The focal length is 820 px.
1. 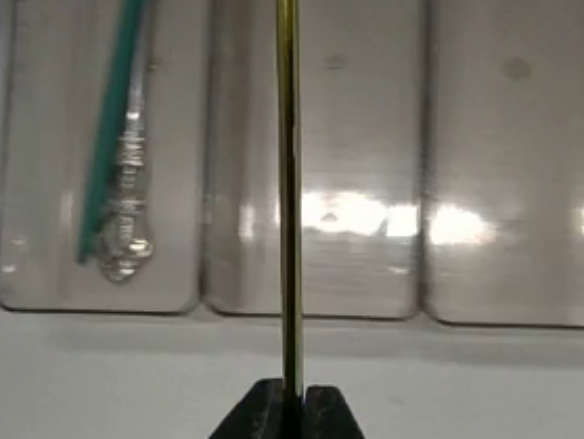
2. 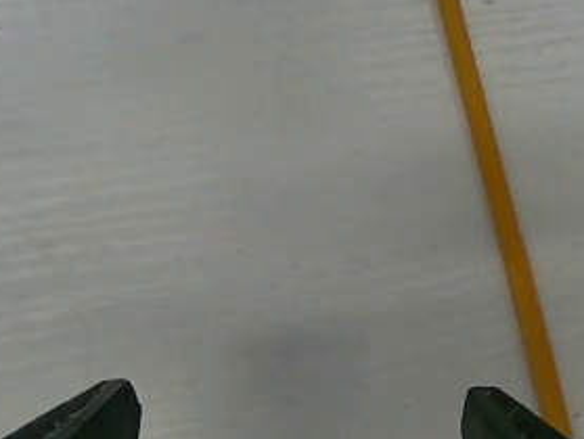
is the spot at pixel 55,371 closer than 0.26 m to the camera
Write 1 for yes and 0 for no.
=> 1
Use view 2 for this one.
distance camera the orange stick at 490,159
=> The camera is 0.196 m from the orange stick at 490,159.
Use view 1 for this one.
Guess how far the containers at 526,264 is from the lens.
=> About 0.335 m.
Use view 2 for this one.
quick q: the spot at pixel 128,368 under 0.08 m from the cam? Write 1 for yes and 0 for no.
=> 0
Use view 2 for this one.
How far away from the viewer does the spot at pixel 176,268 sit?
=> The spot at pixel 176,268 sits about 0.195 m away.
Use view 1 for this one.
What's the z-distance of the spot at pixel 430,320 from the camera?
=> Roughly 0.337 m from the viewpoint.
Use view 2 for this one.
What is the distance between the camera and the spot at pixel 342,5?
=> 0.187 m, roughly.
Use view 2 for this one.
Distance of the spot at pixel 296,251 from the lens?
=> It's roughly 0.197 m from the lens.
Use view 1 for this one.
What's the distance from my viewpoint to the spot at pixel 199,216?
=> I'd say 0.357 m.
